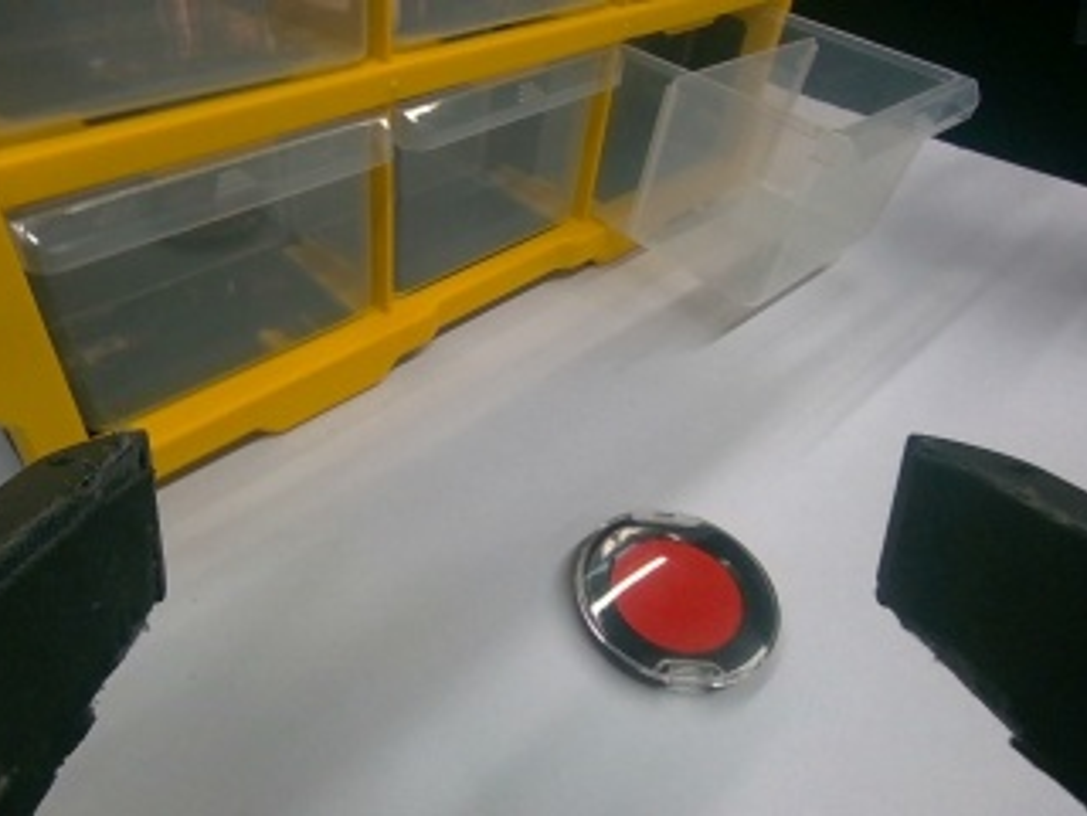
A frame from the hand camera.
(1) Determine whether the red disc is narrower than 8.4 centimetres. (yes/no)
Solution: yes
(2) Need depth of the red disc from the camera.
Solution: 23.2 centimetres
